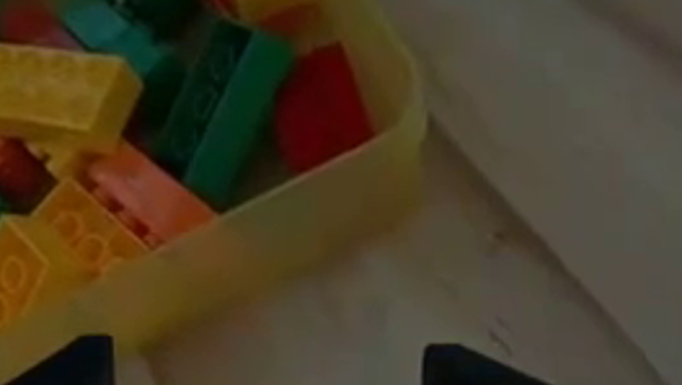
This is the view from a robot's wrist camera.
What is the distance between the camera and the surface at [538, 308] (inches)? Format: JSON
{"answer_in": 11.1}

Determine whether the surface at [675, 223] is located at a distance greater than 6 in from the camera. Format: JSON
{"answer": true}

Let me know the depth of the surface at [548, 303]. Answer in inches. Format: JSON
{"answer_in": 11.1}

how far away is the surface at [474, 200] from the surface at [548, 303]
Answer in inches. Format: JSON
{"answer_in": 1.7}

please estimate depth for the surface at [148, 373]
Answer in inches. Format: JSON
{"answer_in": 11.8}

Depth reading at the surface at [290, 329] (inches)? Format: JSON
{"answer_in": 11.6}

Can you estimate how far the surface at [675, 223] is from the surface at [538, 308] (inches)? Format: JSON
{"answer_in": 2.0}

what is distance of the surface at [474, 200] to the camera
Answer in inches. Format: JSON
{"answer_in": 11.9}

